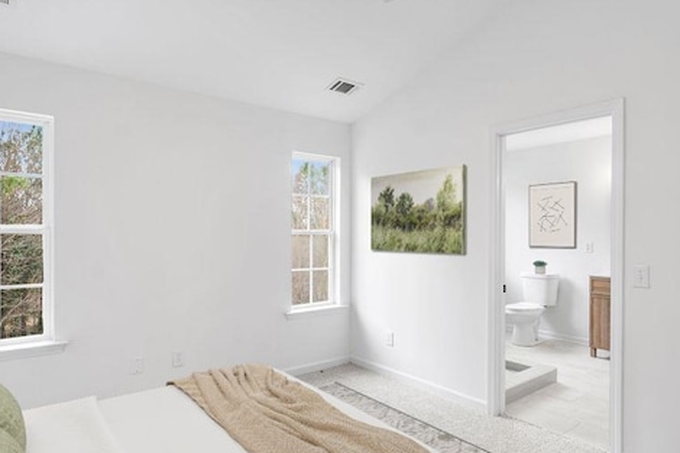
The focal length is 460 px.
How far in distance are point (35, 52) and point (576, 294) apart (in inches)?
229

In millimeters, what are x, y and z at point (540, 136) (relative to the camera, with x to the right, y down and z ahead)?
(2323, -1036, 5482)

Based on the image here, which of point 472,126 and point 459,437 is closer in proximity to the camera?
point 459,437

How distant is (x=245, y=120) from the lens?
3945mm

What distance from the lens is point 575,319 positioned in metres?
5.58

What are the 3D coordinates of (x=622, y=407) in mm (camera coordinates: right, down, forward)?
(1652, 1063, 2723)

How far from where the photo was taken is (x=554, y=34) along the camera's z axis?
3.10 metres

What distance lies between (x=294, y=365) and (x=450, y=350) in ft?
4.76

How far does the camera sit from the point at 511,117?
11.0 feet

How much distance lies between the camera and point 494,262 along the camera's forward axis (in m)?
3.43

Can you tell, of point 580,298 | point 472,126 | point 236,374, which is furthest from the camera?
point 580,298

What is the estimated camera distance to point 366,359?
14.7 ft

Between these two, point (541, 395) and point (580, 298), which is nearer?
point (541, 395)

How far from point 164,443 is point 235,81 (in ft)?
9.03

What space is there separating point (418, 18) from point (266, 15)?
1.09m

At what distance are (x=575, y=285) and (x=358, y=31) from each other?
410 centimetres

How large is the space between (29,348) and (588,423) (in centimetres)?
385

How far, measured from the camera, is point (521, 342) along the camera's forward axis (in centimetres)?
537

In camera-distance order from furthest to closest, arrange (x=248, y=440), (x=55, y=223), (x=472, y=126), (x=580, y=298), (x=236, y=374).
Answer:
(x=580, y=298)
(x=472, y=126)
(x=55, y=223)
(x=236, y=374)
(x=248, y=440)

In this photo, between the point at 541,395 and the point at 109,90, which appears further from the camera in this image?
the point at 541,395

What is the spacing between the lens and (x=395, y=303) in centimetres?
420

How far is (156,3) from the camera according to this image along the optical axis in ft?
8.97

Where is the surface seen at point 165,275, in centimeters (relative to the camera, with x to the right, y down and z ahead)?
(-135, 38, 348)
